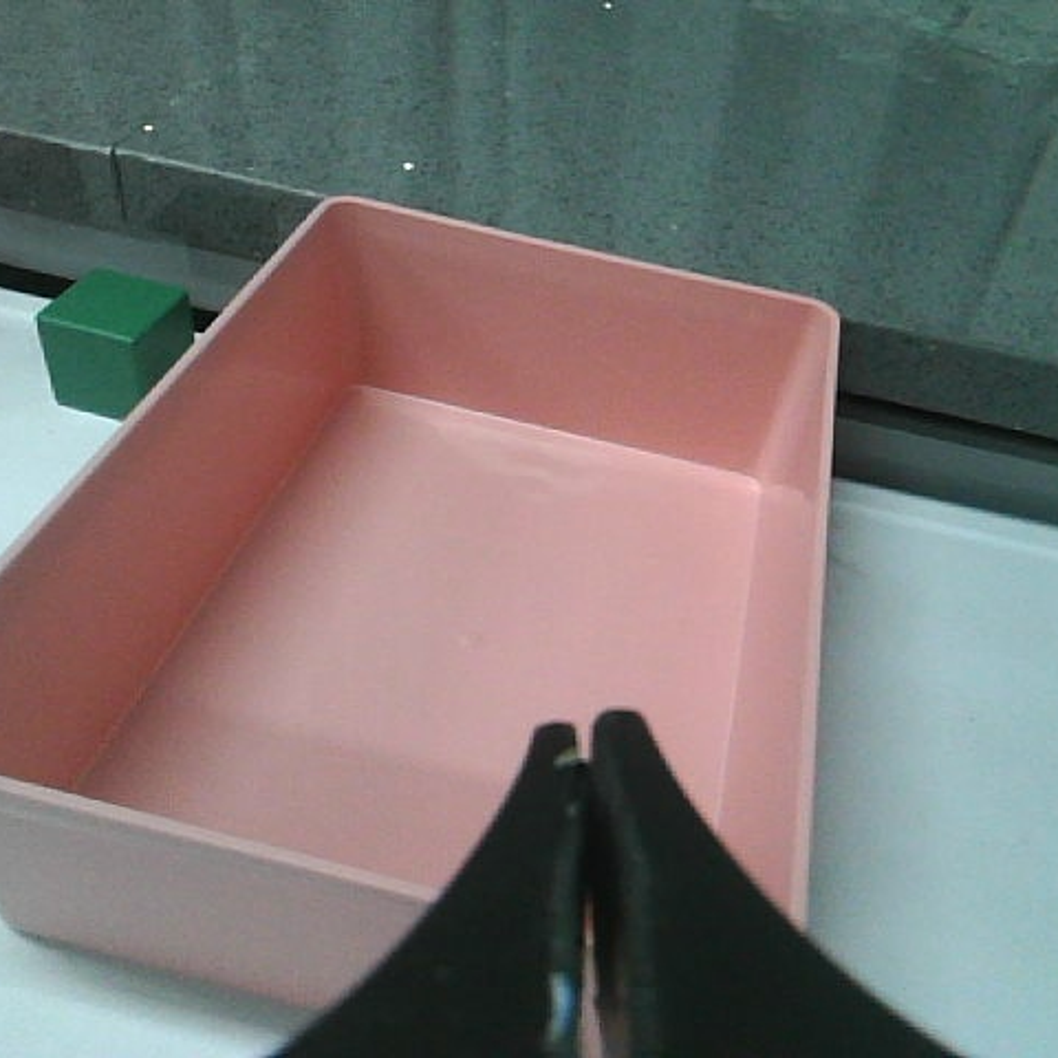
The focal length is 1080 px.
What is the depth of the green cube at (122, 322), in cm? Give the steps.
Real span ≈ 6.9 cm
Edge pixels: (55, 390), (161, 284)
Span in the image = √((161 − 55)² + (390 − 284)²) = 150 px
Depth = focal length × real span / span in the image = 1080 × 6.9 / 150 = 49.7 cm
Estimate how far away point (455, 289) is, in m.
0.50
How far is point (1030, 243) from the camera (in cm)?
56.2
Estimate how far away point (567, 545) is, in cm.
47.8
